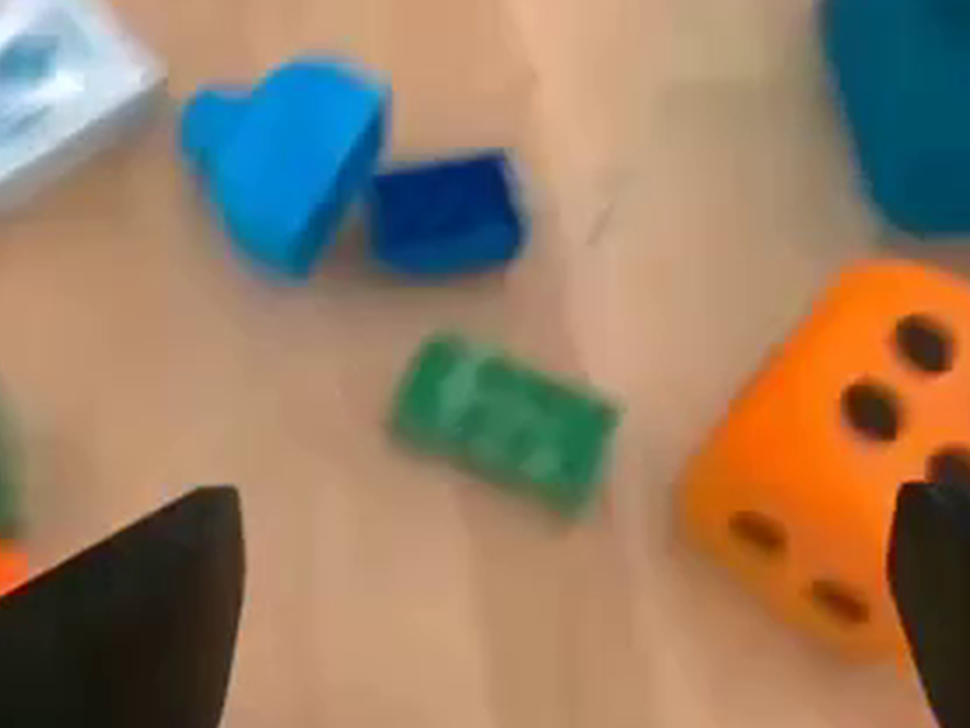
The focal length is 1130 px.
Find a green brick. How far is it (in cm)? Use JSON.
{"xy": [492, 414], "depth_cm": 33.2}
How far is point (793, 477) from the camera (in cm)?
27.7
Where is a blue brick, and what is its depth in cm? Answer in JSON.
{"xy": [281, 141], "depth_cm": 35.3}
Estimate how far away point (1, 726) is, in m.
0.06
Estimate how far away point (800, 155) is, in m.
0.40
